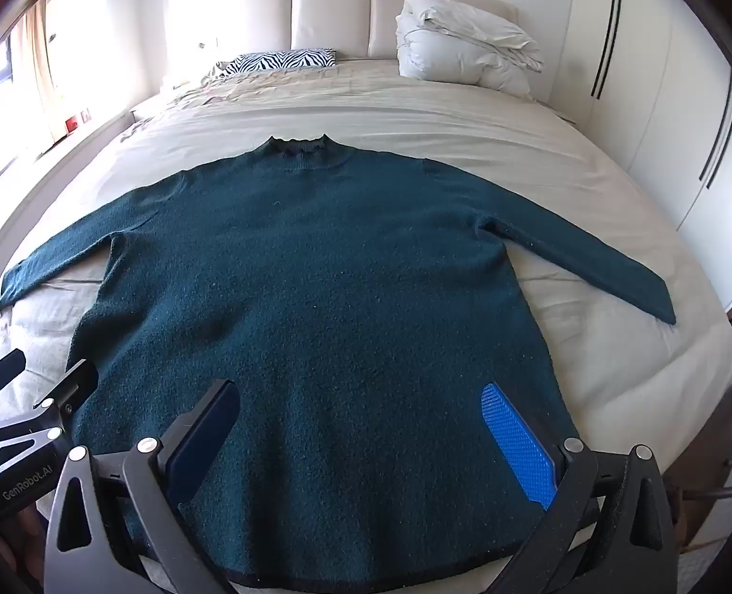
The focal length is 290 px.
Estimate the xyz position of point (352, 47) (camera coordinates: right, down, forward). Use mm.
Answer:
(-70, -1518, 1304)

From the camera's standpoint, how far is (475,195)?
0.410m

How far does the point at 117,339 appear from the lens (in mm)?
233

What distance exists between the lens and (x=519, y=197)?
0.426 metres

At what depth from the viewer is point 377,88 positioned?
83.1 cm

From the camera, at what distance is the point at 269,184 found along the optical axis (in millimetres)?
394

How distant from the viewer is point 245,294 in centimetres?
27.9

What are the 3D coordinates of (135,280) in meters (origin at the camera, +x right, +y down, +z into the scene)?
(-0.282, -0.020, 0.278)

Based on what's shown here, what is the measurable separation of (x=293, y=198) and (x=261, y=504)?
0.354 metres

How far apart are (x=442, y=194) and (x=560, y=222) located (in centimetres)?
21.6

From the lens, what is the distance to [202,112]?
688mm

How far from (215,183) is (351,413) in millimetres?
391

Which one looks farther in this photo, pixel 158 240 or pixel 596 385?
pixel 158 240

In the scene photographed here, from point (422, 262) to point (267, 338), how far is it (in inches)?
7.14

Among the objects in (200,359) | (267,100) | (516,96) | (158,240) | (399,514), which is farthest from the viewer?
(516,96)

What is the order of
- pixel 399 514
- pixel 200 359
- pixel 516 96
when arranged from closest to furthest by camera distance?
pixel 399 514
pixel 200 359
pixel 516 96

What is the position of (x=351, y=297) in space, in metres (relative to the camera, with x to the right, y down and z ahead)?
(-0.015, 0.000, 0.287)

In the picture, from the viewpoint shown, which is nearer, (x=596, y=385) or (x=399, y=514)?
(x=399, y=514)

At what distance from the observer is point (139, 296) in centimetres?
26.8

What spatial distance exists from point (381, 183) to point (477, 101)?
2.446 feet

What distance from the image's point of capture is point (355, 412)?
220mm

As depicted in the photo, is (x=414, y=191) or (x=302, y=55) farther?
(x=302, y=55)

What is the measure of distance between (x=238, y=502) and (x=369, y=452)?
11.0cm
